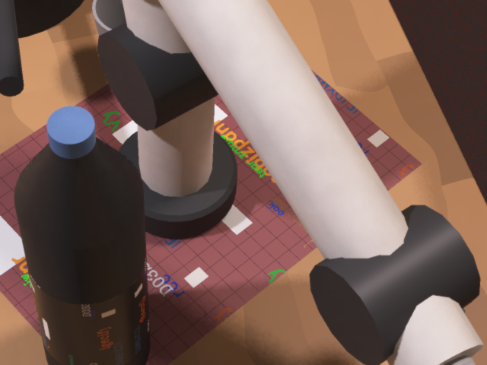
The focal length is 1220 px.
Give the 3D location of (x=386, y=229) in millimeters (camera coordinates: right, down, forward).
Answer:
(100, 33, 855)

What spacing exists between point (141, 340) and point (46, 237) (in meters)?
0.192

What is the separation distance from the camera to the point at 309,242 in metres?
1.087

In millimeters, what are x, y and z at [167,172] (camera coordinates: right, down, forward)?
(-65, -9, 1036)

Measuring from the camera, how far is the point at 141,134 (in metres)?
1.018

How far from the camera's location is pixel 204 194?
3.509 ft

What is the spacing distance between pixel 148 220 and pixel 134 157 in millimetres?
62

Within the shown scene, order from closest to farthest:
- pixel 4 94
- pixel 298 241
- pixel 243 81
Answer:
pixel 243 81, pixel 4 94, pixel 298 241

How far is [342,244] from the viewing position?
33.70 inches

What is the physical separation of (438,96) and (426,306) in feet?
4.524

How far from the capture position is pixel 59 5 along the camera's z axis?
1200mm

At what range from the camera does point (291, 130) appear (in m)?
0.843

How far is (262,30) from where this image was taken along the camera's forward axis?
84.0 cm

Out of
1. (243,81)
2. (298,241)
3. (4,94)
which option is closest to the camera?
(243,81)

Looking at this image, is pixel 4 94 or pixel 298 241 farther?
pixel 298 241

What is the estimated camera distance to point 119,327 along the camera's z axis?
0.914m

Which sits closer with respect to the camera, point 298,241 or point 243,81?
point 243,81

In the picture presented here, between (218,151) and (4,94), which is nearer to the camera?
(4,94)

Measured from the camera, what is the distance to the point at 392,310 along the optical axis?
83.8cm

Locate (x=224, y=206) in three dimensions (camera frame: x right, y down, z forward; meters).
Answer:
(-0.017, 0.021, 1.077)

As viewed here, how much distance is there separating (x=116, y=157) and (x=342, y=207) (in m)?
0.162

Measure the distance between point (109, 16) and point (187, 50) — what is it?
25.8 cm

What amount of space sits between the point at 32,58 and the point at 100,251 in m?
0.429
